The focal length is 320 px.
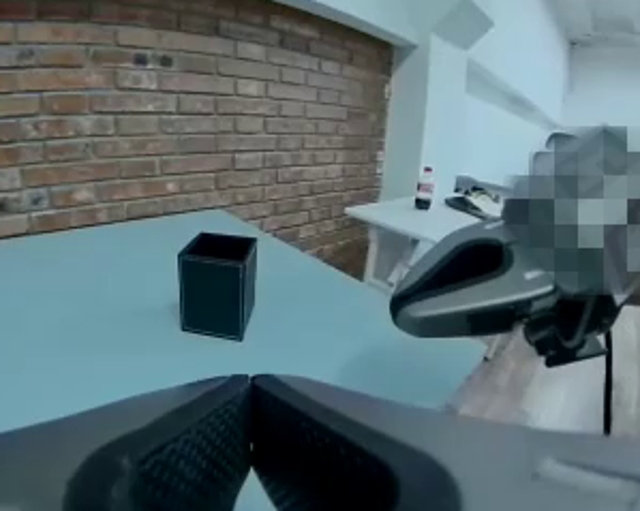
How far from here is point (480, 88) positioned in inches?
78.58

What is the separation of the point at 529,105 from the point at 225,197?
3.268m

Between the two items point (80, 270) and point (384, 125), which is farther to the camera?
point (384, 125)

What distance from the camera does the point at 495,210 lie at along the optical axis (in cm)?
124.3

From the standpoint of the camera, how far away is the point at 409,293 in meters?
0.245

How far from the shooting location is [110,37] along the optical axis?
536 millimetres

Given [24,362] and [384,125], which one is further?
[384,125]

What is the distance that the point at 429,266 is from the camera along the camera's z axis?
25.5 cm

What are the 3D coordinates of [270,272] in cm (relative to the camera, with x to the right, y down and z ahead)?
(-9.0, 3.3, 59.8)

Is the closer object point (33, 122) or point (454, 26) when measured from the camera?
point (33, 122)

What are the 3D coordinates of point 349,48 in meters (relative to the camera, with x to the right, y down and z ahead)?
(0.144, -0.765, 1.084)

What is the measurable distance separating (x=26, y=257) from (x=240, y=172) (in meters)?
0.634

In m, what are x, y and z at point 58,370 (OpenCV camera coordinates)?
(-0.287, 0.145, 0.287)

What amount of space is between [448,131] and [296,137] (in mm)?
774

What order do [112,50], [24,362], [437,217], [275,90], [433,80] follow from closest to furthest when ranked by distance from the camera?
[24,362]
[112,50]
[275,90]
[437,217]
[433,80]

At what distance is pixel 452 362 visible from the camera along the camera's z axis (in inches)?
16.88

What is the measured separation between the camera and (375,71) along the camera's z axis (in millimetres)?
1229

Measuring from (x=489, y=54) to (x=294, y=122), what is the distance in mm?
1581

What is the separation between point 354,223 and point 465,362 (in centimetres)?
104.8

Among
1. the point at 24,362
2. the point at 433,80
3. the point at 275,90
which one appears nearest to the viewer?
the point at 24,362

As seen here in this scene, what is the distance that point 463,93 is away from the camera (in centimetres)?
142.7

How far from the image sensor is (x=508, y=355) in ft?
5.319

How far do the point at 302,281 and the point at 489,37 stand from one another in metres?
2.079
